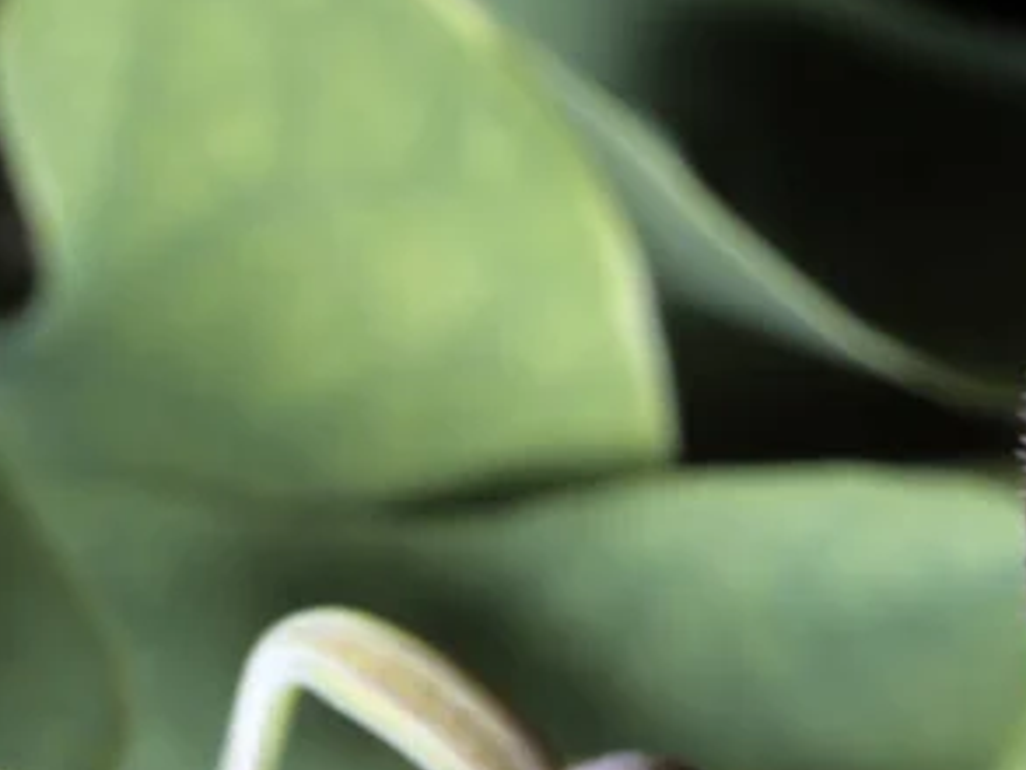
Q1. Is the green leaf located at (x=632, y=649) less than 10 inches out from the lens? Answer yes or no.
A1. Yes.

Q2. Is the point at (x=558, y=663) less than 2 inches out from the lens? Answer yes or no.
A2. No.

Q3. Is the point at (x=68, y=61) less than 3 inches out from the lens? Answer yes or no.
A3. No.

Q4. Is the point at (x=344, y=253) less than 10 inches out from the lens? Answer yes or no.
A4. Yes.

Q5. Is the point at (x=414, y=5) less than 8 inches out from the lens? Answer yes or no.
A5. Yes.

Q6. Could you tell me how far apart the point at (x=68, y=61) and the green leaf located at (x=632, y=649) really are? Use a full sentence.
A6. The real-world distance between the point at (x=68, y=61) and the green leaf located at (x=632, y=649) is approximately 2.7 centimetres.

